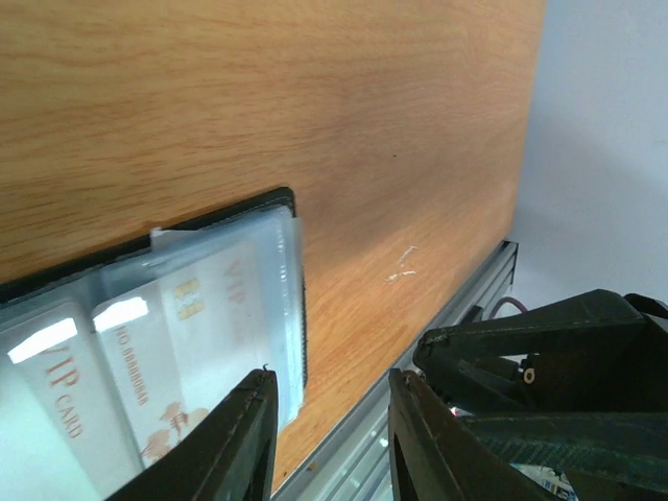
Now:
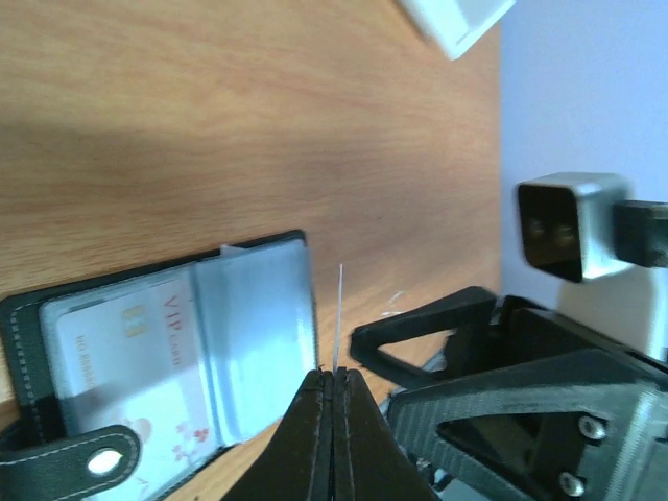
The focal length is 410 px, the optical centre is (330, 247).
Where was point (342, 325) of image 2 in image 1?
[339, 303]
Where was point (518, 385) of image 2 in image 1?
moved
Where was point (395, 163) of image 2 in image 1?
[420, 76]
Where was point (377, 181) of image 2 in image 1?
[395, 103]
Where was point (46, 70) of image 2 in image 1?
out of view
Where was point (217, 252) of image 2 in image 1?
[146, 241]
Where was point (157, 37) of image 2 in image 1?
out of view
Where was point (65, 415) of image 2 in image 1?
out of view
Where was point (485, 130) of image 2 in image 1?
[527, 30]
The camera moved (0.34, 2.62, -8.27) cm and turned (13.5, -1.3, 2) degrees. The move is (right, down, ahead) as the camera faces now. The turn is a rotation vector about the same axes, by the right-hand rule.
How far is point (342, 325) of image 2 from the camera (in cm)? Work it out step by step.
In image 1: (339, 303)
Lens distortion: small
Without the rotation = (339, 303) rotated by (-13.5, 1.3, -2) degrees = (353, 406)
Disparity in y = 406 − 325 = 81 px
Pixels from centre = 406 − 247 = 159 px
Depth = (focal length × move down − pixels from centre × move ahead) ÷ disparity = (410 × 2.62 − 159 × (-8.27)) ÷ 81 = (1074.2 − (-1314.93)) ÷ 81 = 2389.13 ÷ 81 = 29.5 cm
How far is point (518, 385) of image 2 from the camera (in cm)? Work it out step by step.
In image 1: it moved, so can't triangulate
Estimated depth ≈ 12.9 cm
